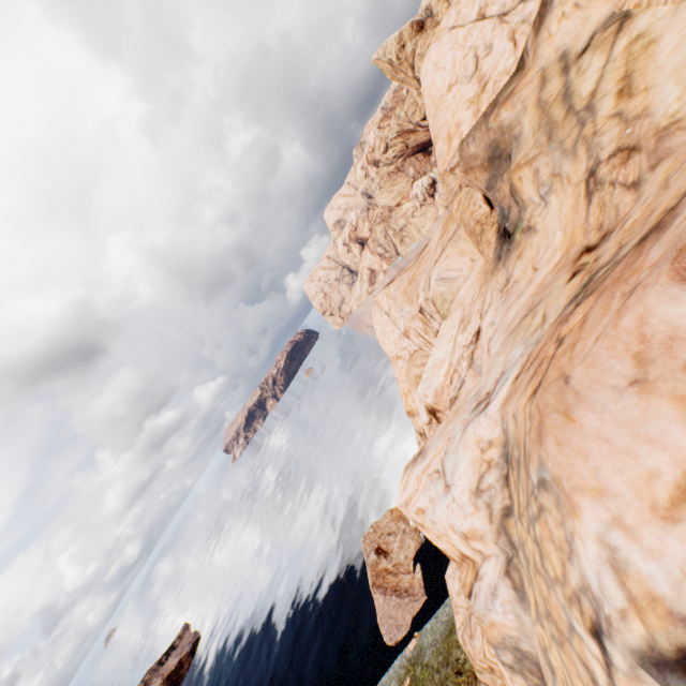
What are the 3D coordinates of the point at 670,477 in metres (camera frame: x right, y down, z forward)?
(2.58, 1.06, 2.70)

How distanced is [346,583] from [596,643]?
51.1 metres

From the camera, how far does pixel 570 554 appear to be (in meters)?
3.49

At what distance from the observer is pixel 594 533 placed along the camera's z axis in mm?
3105

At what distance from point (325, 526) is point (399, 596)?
89.9 ft

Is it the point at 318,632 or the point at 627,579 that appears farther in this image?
the point at 318,632

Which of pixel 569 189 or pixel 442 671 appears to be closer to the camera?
pixel 569 189

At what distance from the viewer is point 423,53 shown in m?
79.1

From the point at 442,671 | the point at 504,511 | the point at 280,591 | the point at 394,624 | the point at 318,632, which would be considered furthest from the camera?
the point at 280,591

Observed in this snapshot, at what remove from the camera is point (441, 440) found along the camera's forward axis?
9.87 metres

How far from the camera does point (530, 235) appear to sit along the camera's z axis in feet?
37.7

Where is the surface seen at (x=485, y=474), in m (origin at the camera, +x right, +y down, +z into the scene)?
(2.98, 2.75, 7.19)

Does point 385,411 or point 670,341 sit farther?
point 385,411

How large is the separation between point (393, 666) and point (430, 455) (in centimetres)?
3422

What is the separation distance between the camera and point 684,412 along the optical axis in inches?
107

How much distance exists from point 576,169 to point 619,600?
9820 mm

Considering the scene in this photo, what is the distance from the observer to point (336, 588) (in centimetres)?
4650

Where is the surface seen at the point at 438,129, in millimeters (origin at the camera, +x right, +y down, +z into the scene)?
(6297, -14037, 22516)

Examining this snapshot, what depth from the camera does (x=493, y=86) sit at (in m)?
19.8

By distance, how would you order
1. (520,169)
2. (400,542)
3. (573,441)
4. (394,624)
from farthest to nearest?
(400,542) > (394,624) > (520,169) > (573,441)

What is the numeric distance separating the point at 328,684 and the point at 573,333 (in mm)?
50046

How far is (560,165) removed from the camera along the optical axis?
9477mm

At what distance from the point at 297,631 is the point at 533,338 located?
58.7 m
